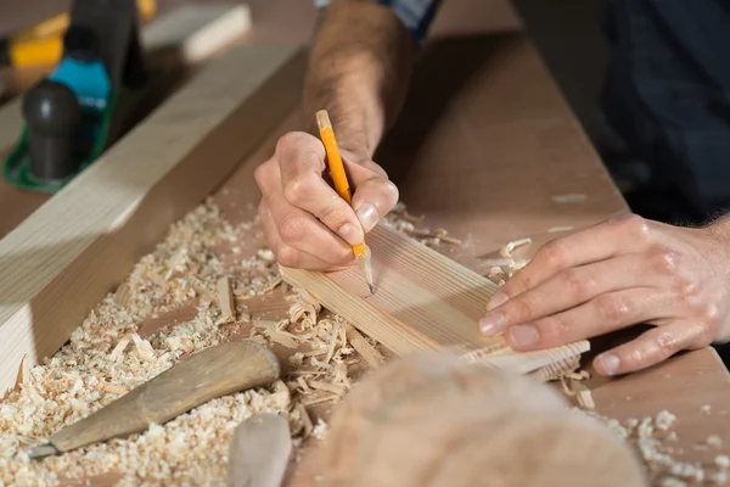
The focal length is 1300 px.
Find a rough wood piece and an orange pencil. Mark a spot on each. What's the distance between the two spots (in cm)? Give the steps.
Rough wood piece: at (420, 303), depth ≈ 83.8 cm
Orange pencil: at (341, 185), depth ≈ 88.7 cm
Difference in the image plane ≈ 9.4 cm
Depth difference = 88.7 - 83.8 = 4.9 cm
Total distance = sqrt(difference in the image plane^2 + depth difference^2) = sqrt(9.4^2 + 4.9^2) = 10.6 cm
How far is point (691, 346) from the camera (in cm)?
81.2
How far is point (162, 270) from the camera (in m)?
0.969
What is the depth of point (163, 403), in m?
0.789
